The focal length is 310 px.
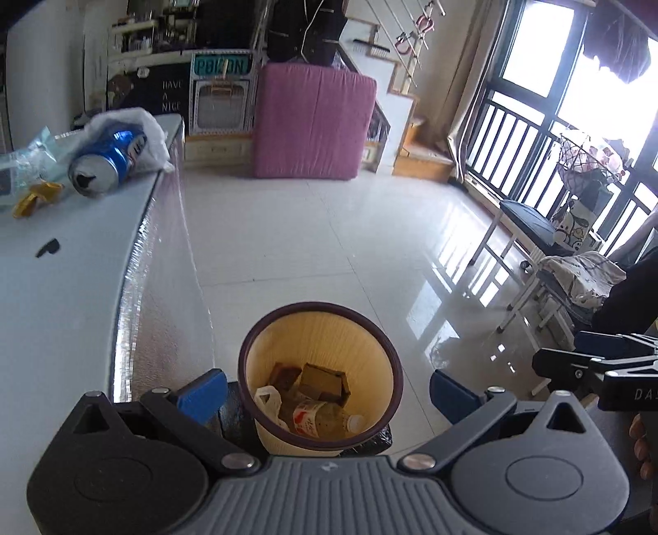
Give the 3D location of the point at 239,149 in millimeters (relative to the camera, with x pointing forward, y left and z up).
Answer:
(1813, 607, 989)

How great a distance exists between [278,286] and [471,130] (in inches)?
90.97

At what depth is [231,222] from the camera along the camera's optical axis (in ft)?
4.760

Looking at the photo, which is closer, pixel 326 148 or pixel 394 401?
pixel 394 401

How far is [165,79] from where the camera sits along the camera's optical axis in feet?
4.354

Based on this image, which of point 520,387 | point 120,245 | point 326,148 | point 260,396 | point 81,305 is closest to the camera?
point 81,305

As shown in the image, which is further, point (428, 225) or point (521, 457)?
point (428, 225)

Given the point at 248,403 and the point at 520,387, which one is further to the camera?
the point at 520,387

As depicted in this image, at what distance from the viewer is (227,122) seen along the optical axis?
1.642m

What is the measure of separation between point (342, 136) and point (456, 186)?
1315 mm

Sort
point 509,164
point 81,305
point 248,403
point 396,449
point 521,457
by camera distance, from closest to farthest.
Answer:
point 521,457, point 81,305, point 248,403, point 396,449, point 509,164

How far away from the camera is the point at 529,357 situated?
1.222 metres

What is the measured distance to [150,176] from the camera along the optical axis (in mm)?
260

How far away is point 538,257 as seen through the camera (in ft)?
5.301

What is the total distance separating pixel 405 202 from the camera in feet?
6.492

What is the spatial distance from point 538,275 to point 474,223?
115.4cm

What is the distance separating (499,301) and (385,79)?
160.8 cm

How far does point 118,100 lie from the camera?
1.296 meters

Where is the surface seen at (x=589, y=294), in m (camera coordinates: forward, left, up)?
(0.770, -0.893, 0.011)

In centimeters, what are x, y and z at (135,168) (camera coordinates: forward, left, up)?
(25.3, 20.5, 13.6)

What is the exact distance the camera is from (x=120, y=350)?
145 mm

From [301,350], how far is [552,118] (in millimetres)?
2431

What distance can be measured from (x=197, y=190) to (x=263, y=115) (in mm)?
588
